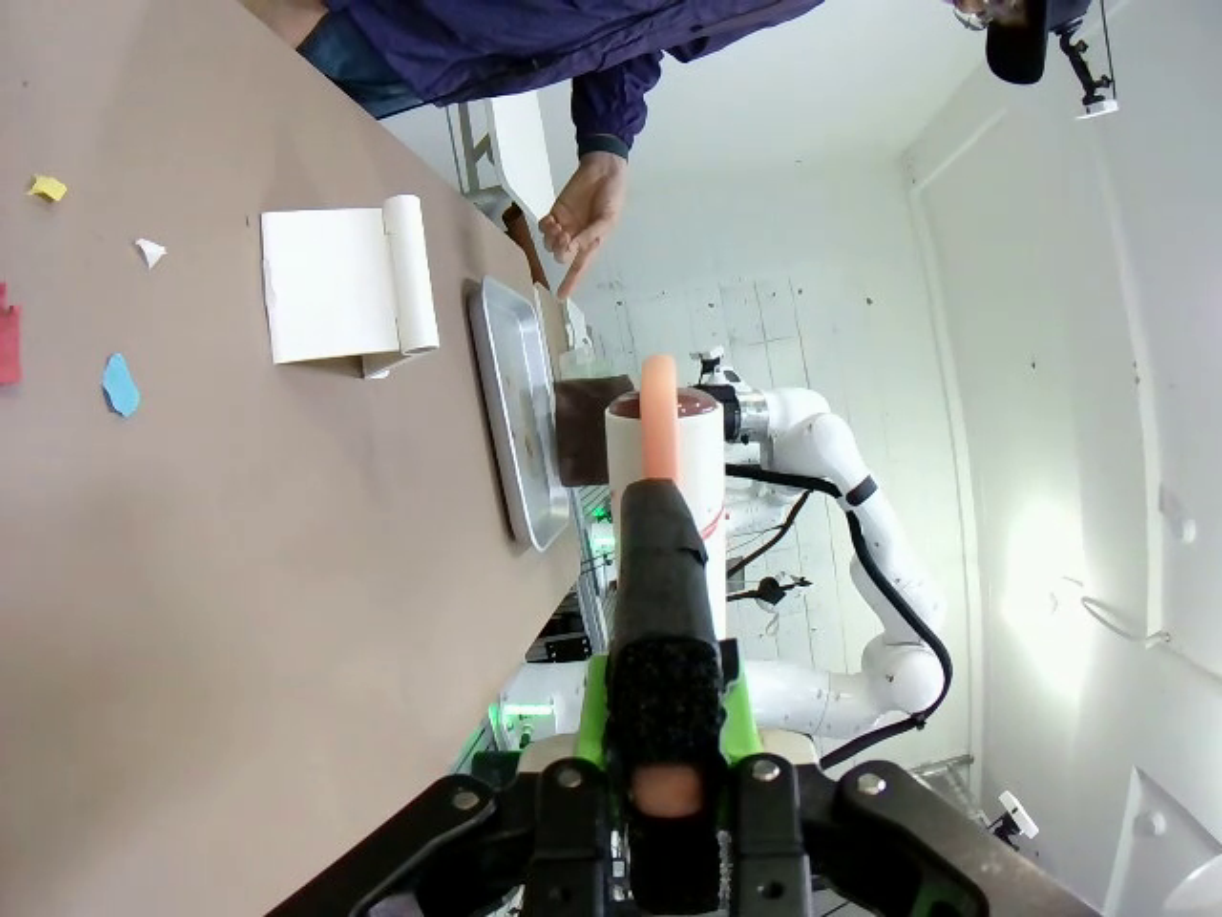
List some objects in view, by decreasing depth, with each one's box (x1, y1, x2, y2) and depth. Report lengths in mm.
1. metal tray: [468, 277, 569, 552], 1008 mm
2. white notebook: [262, 195, 439, 376], 420 mm
3. blue paper piece: [103, 353, 141, 418], 262 mm
4. yellow paper piece: [27, 176, 67, 203], 209 mm

